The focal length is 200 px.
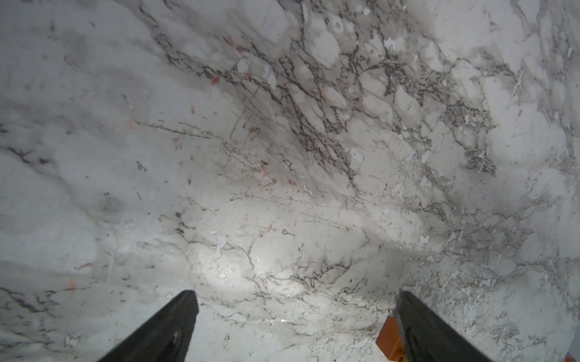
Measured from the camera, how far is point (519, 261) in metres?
0.304

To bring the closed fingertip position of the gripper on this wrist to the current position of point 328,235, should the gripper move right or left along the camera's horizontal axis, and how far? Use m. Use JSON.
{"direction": "right", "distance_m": 0.030}

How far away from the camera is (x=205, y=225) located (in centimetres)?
13.7

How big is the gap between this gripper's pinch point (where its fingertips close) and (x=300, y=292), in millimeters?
87

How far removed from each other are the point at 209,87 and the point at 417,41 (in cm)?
17.5

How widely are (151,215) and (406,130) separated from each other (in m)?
0.210

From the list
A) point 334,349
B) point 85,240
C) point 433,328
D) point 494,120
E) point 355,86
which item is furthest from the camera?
point 494,120

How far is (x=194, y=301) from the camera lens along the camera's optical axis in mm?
95

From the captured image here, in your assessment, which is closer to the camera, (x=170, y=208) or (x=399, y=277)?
(x=170, y=208)

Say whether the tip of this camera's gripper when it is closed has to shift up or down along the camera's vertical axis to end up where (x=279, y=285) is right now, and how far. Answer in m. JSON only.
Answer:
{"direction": "down", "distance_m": 0.026}

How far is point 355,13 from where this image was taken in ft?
0.490

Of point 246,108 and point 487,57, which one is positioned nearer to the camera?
point 246,108

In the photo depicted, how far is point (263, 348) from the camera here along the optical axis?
0.561ft

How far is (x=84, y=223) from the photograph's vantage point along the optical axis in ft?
0.374

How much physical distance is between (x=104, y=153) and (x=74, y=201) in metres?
0.029

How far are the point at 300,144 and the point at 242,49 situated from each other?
0.068 meters

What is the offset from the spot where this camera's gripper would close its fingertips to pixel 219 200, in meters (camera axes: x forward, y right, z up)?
(0.042, -0.049, 0.040)

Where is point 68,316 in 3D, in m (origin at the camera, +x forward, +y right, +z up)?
(0.119, -0.132, -0.072)

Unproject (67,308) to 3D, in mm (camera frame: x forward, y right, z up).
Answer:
(118, -131, -67)

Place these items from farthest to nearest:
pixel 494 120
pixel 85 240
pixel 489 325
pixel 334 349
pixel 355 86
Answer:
pixel 489 325, pixel 494 120, pixel 334 349, pixel 355 86, pixel 85 240

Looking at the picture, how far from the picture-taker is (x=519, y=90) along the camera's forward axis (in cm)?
23.5

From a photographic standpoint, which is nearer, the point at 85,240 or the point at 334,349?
the point at 85,240

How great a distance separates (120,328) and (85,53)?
15.1 cm

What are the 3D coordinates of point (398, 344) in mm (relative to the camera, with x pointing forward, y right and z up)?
(204, 106, -150)

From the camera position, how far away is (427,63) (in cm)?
18.1

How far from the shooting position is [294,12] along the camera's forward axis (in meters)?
0.134

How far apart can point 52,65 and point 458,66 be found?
29.7 cm
